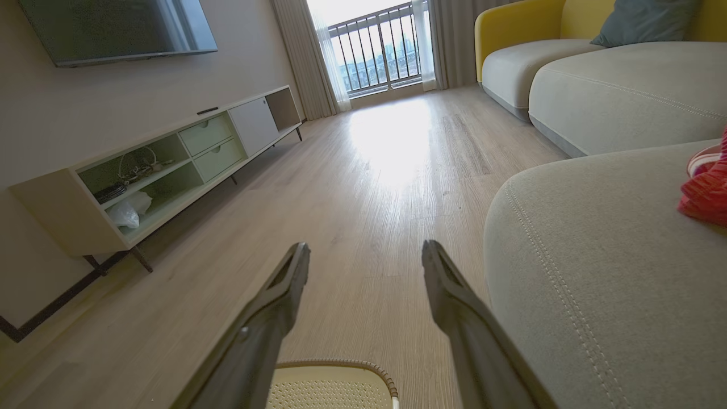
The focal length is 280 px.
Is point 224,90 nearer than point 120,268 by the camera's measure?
No

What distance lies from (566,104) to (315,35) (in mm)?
2898

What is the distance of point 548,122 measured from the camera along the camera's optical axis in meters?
1.197

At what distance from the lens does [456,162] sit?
54.53 inches

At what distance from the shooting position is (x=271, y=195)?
1636 mm

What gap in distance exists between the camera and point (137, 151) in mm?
1359

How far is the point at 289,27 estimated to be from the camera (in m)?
3.140

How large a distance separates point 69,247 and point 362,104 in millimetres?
3055

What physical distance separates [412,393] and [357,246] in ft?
1.681

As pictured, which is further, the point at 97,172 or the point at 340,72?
the point at 340,72

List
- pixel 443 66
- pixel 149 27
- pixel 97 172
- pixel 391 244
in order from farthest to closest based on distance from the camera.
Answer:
pixel 443 66
pixel 149 27
pixel 97 172
pixel 391 244

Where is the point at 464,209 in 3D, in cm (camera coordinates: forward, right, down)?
(102.3, 36.9, 1.5)

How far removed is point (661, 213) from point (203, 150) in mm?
1713

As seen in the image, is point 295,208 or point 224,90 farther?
point 224,90

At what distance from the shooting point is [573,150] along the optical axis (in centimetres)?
102.8

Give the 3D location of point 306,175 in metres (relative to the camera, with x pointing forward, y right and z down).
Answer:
(1.785, -0.356, -0.185)

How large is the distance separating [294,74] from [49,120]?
8.444 ft

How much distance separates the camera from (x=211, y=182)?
5.028 feet

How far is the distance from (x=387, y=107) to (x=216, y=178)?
2.061 metres

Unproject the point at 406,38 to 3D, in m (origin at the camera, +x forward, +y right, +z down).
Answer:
(3.280, 0.515, -1.949)

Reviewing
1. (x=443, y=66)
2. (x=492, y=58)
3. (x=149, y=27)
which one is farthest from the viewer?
(x=443, y=66)

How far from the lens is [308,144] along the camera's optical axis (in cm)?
250.2

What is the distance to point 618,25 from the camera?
1.232 m
